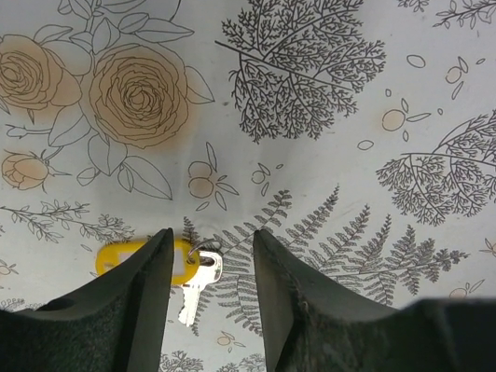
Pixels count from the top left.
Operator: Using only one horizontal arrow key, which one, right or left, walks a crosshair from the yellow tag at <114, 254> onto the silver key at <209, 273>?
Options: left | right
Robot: right
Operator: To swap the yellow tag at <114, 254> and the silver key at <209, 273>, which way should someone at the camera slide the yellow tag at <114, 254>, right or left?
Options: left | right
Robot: right
